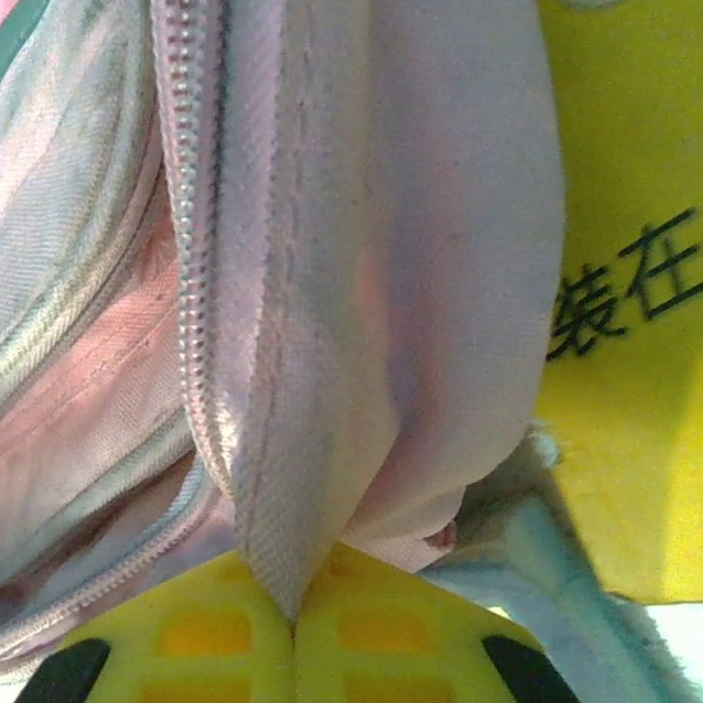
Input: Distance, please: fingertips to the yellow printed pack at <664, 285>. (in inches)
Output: roughly 3.2 in
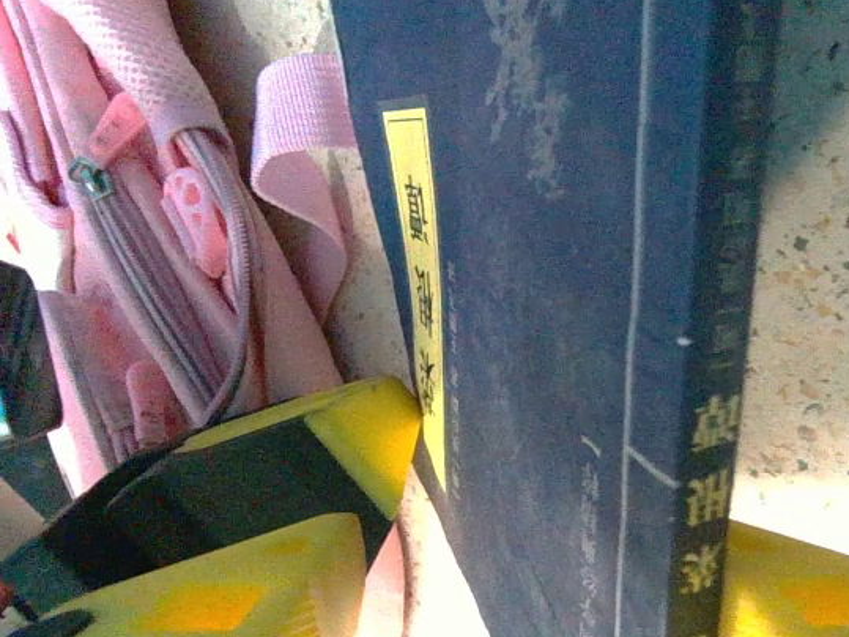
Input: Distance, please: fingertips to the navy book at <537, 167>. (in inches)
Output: roughly 2.2 in
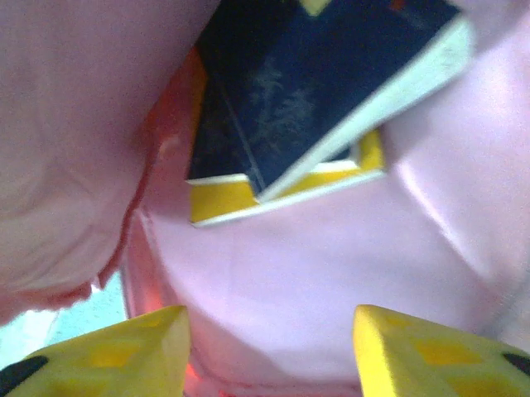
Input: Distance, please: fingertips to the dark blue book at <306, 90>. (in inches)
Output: roughly 5.4 in
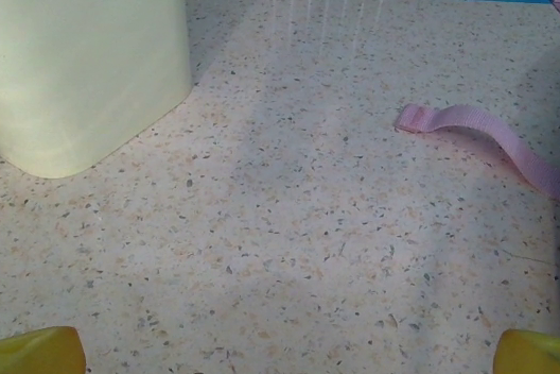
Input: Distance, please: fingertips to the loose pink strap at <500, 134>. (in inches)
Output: roughly 8.0 in
